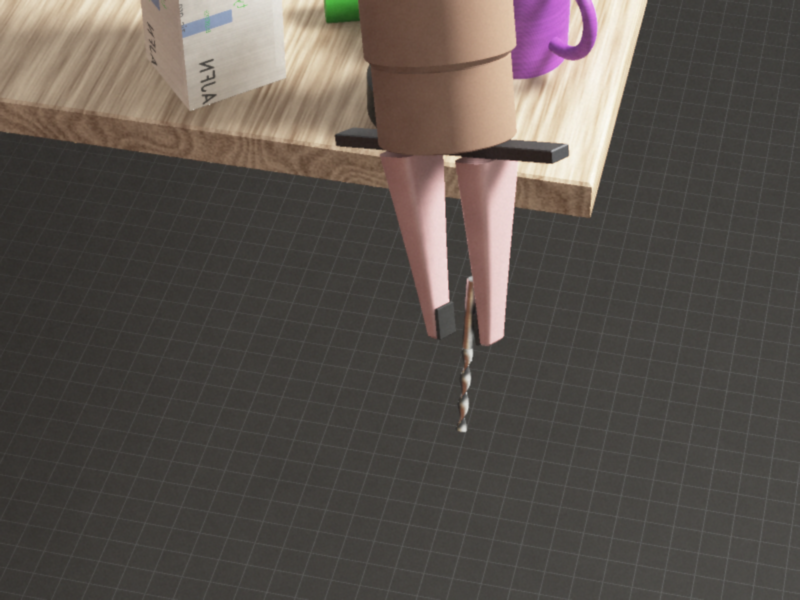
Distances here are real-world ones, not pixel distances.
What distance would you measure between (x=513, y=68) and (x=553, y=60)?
0.029 m

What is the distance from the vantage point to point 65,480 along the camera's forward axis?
217.6 cm

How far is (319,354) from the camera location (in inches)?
90.96

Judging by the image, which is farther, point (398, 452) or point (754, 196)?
point (754, 196)

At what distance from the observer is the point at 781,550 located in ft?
6.883

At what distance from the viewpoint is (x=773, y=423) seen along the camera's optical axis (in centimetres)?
222.7

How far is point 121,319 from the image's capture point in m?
2.355

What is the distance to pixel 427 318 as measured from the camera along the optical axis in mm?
946

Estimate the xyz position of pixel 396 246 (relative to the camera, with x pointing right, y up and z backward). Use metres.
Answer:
(-0.004, 0.063, -2.442)

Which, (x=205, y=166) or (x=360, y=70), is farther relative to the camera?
(x=205, y=166)

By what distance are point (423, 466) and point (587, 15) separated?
911 mm

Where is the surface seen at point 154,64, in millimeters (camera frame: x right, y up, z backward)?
(-169, 162, -1423)

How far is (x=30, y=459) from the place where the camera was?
219.8 centimetres

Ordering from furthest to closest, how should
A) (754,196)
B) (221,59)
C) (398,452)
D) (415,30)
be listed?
(754,196), (398,452), (221,59), (415,30)

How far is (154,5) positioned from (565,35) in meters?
0.280

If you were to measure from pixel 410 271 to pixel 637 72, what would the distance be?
19.00 inches

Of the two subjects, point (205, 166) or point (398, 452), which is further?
point (205, 166)

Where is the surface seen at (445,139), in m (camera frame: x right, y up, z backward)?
(0.019, 0.069, -0.885)

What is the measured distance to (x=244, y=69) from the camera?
1392 millimetres

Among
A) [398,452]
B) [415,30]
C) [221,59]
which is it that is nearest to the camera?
[415,30]

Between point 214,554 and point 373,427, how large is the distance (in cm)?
23.8

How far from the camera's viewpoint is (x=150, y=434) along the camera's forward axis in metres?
2.223

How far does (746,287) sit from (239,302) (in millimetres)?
584
